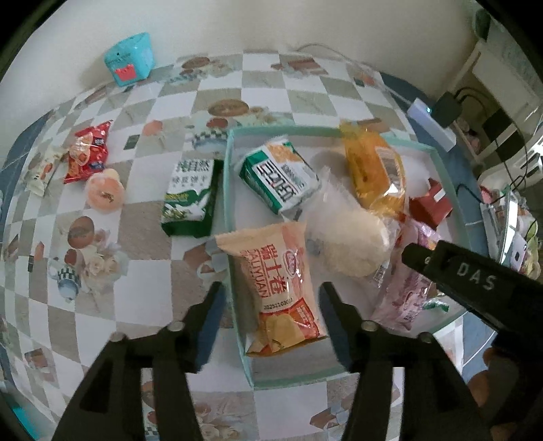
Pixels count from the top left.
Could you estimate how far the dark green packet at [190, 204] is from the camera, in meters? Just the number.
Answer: 0.162
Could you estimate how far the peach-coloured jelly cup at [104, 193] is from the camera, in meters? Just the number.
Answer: 0.158
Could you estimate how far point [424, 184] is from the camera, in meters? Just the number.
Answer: 0.228
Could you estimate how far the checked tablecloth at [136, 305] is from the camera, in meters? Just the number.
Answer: 0.155
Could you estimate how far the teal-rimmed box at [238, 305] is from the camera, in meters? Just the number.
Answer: 0.147
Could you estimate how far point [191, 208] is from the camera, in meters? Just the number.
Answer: 0.160
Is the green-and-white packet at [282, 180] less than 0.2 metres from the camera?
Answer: yes
